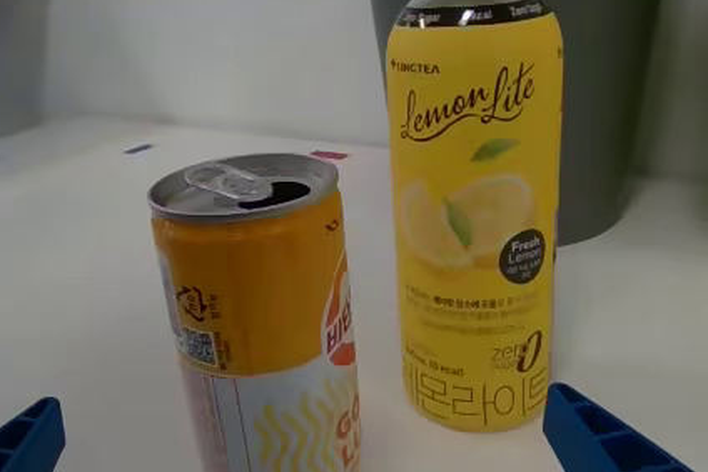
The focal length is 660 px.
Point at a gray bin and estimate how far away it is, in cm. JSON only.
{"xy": [610, 10], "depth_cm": 36.1}
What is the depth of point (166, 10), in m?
0.83
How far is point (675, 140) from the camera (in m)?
0.51
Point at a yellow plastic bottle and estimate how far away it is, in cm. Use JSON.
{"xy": [476, 205], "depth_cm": 23.1}
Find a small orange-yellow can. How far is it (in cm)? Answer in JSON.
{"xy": [264, 369], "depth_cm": 17.1}
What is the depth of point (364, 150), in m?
0.68
